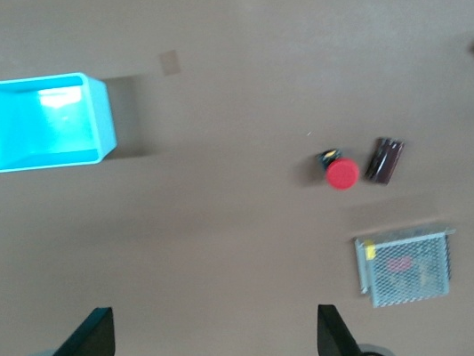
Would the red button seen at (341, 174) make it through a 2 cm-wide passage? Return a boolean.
false
